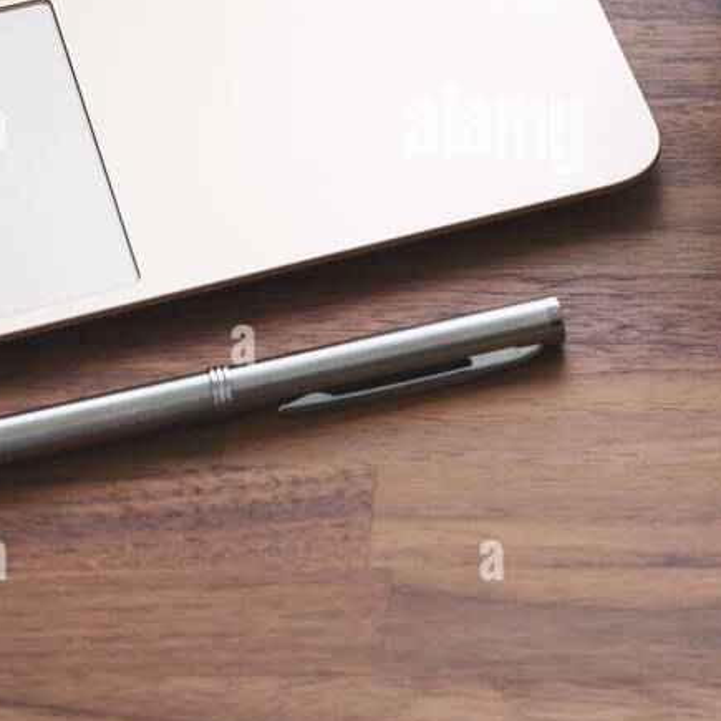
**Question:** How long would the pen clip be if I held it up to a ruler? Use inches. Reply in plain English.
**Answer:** Approximately 1.7 in.

